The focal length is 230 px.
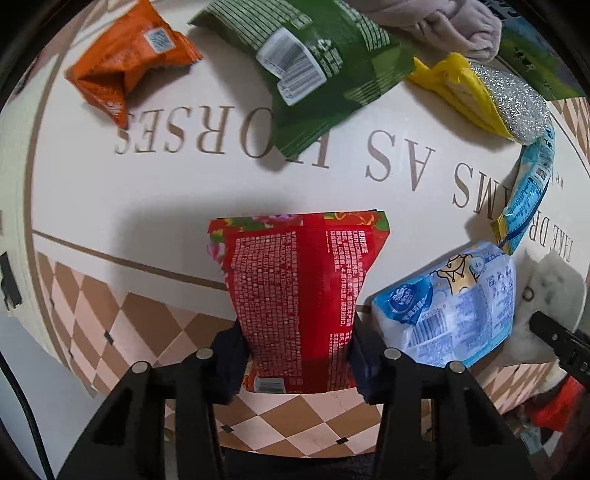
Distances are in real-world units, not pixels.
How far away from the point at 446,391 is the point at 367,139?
165 mm

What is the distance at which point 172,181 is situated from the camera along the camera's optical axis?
16.7 centimetres

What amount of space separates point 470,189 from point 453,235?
1.89 inches

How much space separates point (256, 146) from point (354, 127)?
76mm

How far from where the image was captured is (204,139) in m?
0.16

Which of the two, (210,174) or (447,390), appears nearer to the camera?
(447,390)

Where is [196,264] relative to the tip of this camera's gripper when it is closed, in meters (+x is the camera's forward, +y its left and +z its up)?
(0.053, 0.085, 0.021)

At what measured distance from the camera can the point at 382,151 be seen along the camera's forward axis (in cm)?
15.5

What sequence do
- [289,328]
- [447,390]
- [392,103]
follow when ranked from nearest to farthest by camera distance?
1. [447,390]
2. [289,328]
3. [392,103]

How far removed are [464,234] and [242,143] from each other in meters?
0.21

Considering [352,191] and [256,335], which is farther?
[352,191]

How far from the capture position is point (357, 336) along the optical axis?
91mm

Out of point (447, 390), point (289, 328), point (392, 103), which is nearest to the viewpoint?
point (447, 390)

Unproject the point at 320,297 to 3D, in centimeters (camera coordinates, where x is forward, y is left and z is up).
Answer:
(8.7, -1.0, -1.9)

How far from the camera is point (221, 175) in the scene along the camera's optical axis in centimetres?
16.6

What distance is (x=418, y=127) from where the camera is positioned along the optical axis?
0.15 meters

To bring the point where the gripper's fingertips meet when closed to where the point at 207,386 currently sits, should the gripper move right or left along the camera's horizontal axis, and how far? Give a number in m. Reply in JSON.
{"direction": "left", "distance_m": 0.030}

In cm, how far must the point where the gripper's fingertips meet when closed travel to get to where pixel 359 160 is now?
11.5

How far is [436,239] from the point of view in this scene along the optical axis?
170 millimetres

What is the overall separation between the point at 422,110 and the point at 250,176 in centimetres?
15.4

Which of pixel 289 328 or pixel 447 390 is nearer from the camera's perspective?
pixel 447 390

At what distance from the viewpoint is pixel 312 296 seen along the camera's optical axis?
8.7cm

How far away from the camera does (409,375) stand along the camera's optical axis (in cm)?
6.2

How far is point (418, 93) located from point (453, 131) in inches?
1.79

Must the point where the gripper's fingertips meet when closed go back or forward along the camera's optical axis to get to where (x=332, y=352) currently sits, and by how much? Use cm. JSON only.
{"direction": "back", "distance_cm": 3.8}

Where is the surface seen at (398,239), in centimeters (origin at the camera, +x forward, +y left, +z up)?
(17.1, -8.3, 0.7)

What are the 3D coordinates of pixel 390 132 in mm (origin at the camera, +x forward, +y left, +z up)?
(150, -75, 90)
